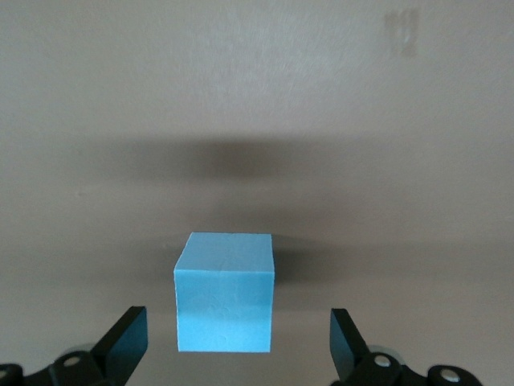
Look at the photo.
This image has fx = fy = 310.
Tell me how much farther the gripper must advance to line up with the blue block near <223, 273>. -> 0.027 m
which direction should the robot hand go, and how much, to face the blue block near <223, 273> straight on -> Left 0.012 m, then up 0.013 m
